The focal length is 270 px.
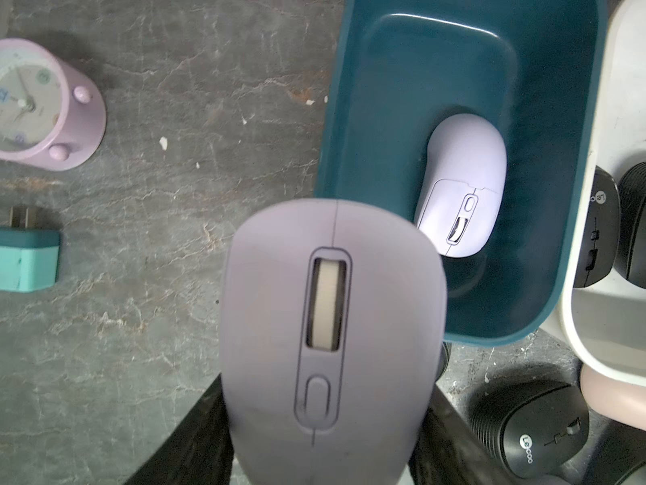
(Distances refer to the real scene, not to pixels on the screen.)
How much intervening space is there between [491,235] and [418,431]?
0.665 ft

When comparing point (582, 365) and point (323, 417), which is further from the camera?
point (582, 365)

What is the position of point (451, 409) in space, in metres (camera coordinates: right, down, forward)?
(0.035, 0.043, 0.077)

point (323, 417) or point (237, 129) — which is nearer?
point (323, 417)

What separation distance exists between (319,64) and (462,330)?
0.22m

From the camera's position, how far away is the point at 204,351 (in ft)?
0.78

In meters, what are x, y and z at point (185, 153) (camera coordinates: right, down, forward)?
(-0.118, -0.072, 0.231)

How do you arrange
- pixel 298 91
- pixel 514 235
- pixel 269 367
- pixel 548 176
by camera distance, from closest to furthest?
pixel 269 367, pixel 548 176, pixel 514 235, pixel 298 91

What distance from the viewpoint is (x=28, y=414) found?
0.24 meters

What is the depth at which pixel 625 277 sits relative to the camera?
0.23 metres

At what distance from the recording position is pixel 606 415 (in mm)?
238

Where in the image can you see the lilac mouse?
(334, 294)

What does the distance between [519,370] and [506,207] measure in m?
0.14

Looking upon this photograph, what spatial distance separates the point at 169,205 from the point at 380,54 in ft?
0.71

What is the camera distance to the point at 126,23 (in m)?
0.23

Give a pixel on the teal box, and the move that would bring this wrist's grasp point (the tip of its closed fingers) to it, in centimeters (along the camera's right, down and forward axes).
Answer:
(418, 63), offset (8.1, -19.0, 12.8)

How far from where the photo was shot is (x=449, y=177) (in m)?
0.20

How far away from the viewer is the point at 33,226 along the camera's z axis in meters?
0.22

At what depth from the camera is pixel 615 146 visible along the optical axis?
0.23 meters
